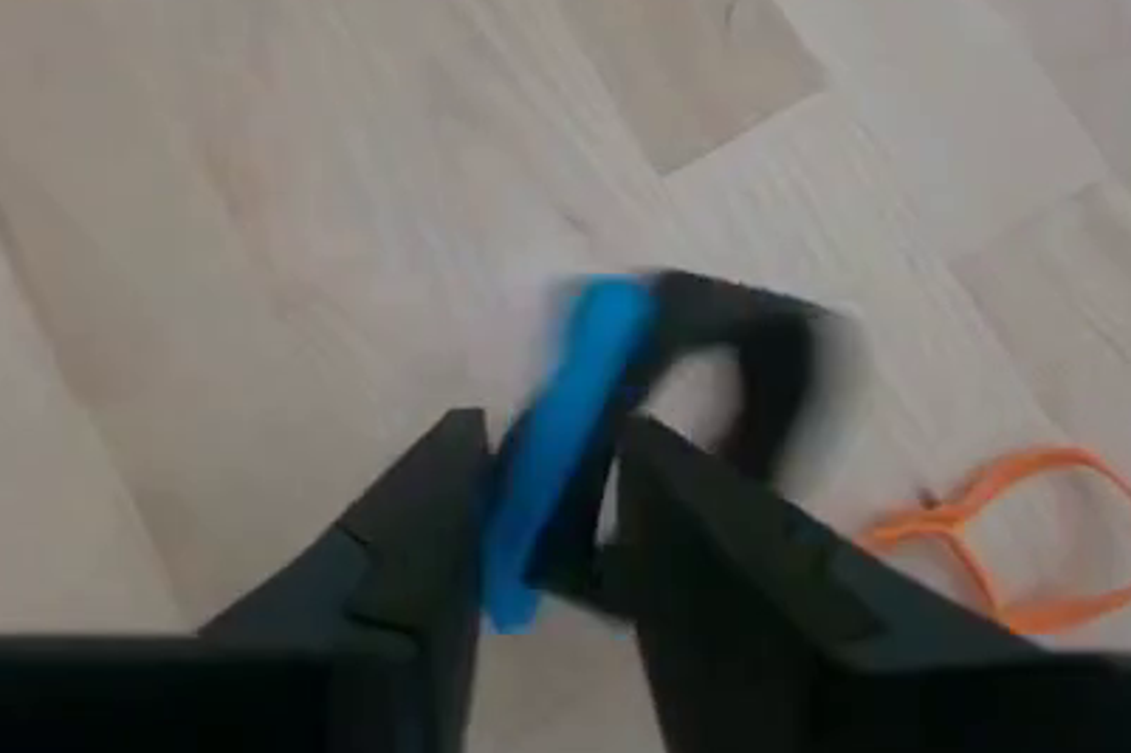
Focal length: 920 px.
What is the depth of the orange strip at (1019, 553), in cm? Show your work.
Real span ≈ 3.6 cm
Edge pixels: (976, 474), (1061, 631)
Span in pixels = √((1061 - 976)² + (631 - 474)²) = 179 px
Distance from the camera = focal length × real span / span in pixels = 920 × 3.6 / 179 = 18.5 cm
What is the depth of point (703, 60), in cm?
22.1
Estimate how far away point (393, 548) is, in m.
0.070
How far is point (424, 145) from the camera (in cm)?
21.7
